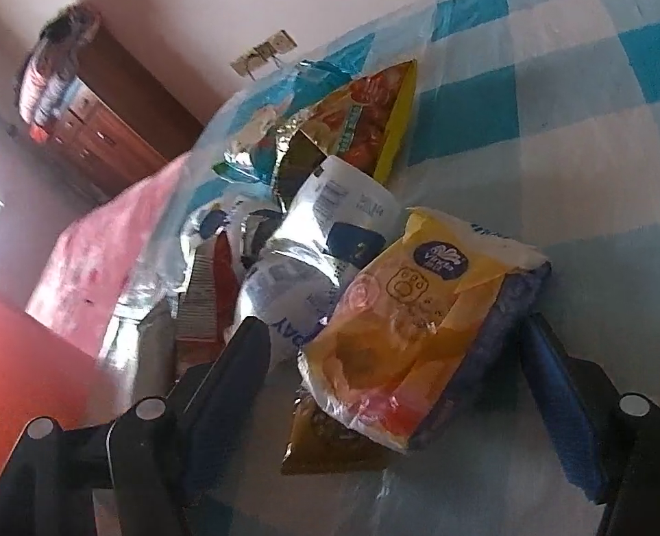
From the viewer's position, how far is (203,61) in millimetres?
1694

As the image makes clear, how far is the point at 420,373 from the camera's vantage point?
106 mm

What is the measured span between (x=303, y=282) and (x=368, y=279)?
0.132 feet

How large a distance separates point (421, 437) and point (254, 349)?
0.167ft

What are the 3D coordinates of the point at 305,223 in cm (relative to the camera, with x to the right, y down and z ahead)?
(-1.0, -1.7, 16.3)

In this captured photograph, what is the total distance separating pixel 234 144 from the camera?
10.60 inches

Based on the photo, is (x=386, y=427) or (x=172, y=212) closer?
(x=386, y=427)

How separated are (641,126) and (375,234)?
0.110 m

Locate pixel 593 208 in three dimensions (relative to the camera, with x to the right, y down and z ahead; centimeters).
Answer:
(8.8, -1.9, 12.2)

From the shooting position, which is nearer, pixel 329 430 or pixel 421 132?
pixel 329 430

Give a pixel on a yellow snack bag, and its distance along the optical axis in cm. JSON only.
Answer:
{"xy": [402, 329], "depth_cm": 11.3}

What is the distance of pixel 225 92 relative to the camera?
1849 millimetres

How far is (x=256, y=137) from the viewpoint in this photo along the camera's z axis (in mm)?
252

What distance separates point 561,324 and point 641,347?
1.05 inches

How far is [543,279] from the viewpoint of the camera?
0.365 ft

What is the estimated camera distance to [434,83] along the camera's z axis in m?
0.215

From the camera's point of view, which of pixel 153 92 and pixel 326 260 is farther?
pixel 153 92

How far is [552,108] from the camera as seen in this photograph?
0.152m
